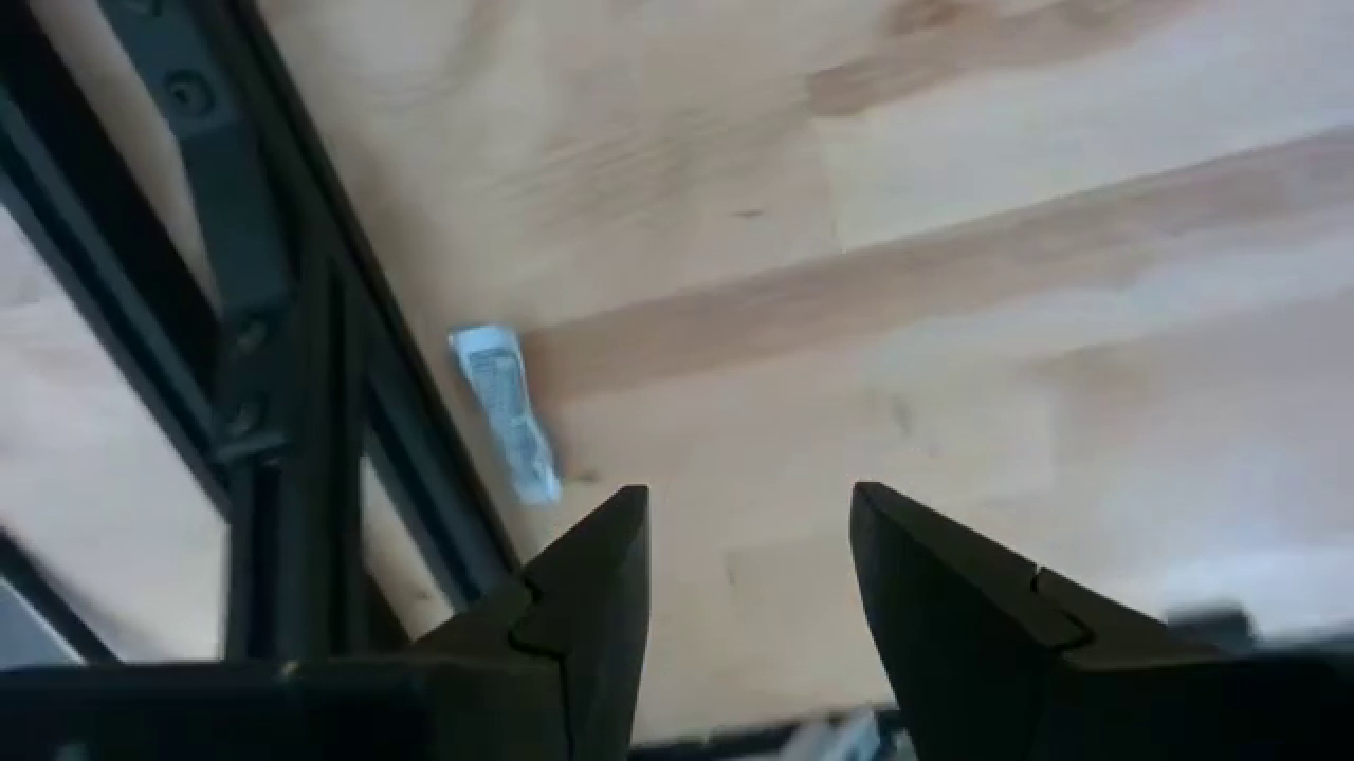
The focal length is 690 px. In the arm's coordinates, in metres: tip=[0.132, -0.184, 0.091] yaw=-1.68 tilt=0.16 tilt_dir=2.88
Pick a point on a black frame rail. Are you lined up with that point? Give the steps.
Black frame rail: at (280, 379)
Where the gripper would land: (728, 290)
Gap right in the picture ≈ -0.099 m
Gap up in the picture ≈ 0.000 m
Picture right, in the arm's axes = (cos(yaw), sin(yaw)) = (cos(-1.68), sin(-1.68)) = (-0.109, -0.994)
Picture up, in the arm's axes = (-sin(yaw), cos(yaw)) = (0.994, -0.109)
Move = gap right × picture right + gap up × picture up = -0.099 × (-0.109, -0.994) + 0.000 × (0.994, -0.109) = (0.011, 0.098) m
Goal = tip + move = (0.132, -0.184) + (0.011, 0.098) = (0.143, -0.086) m
Length of the move = √(0.011² + 0.098²) = 0.099 m
Lined up (within 0.02 m)? 0.099 ≥ 0.02, so no
